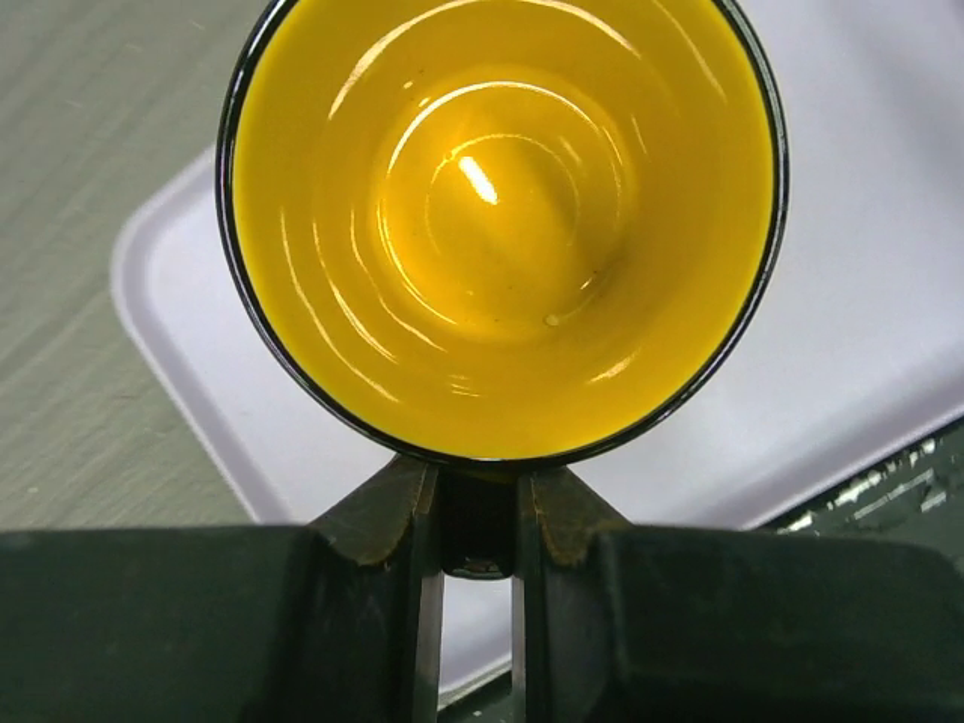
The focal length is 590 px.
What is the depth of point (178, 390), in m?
0.236
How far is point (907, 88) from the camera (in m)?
0.191
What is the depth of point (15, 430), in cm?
26.1
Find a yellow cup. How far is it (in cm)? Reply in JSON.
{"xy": [503, 211], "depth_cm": 14.4}
